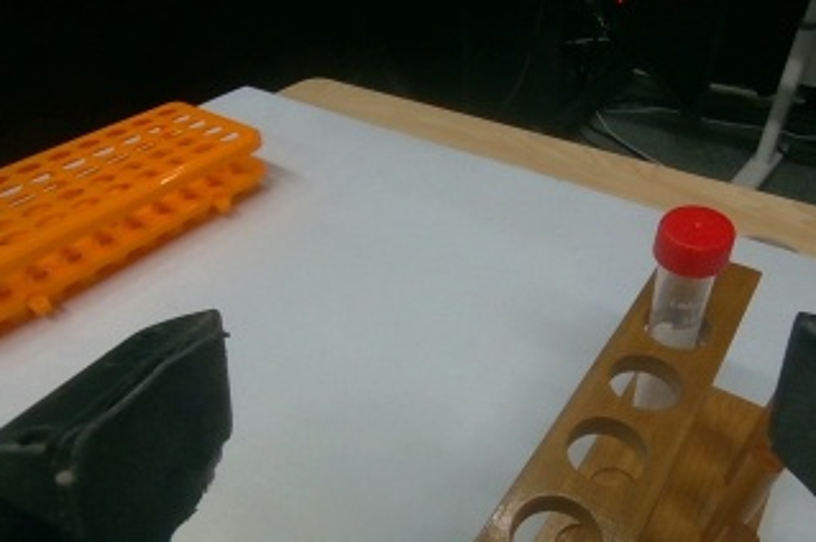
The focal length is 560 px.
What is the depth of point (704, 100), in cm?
153.7
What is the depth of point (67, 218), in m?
0.35
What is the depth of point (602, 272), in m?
0.34
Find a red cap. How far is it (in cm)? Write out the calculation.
Position in the image: (697, 231)
Endpoints: (658, 231), (729, 251)
Size in the image = sqrt((729 - 658)^2 + (251 - 231)^2) = 74 px
True size ≈ 2.0 cm
Depth = focal length * true size / size in the image = 560 * 2.0 / 74 = 15.1 cm
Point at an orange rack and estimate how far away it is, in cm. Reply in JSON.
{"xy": [21, 233], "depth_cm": 33.9}
